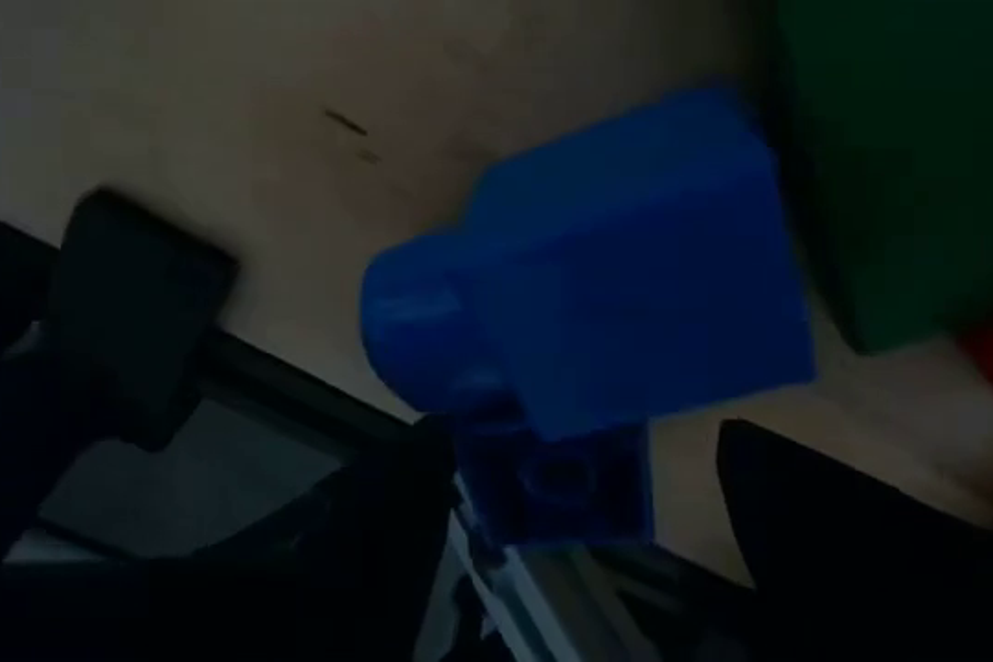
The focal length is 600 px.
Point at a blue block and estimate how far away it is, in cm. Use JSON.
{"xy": [589, 311], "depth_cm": 7.0}
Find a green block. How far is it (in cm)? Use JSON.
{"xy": [900, 166], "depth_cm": 7.3}
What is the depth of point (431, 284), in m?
0.078
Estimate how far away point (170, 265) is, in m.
0.102
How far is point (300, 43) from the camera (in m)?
0.083
